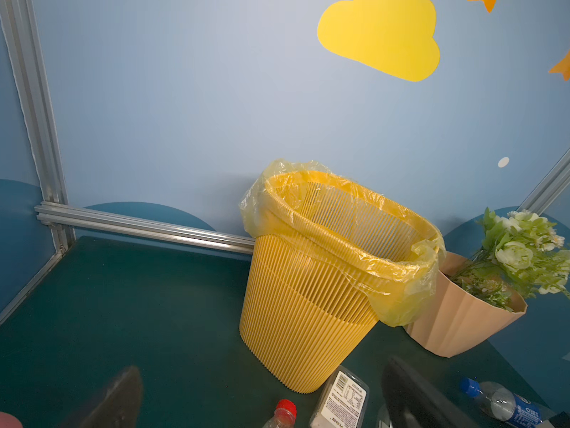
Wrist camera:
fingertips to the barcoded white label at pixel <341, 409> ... 14 centimeters to the right / 31 centimeters down / 16 centimeters forward
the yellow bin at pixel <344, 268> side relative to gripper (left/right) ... Right
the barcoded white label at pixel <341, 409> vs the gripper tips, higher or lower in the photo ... Lower
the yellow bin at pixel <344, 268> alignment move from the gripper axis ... 10 centimeters to the right / 7 centimeters down
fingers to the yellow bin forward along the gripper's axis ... 17 centimeters
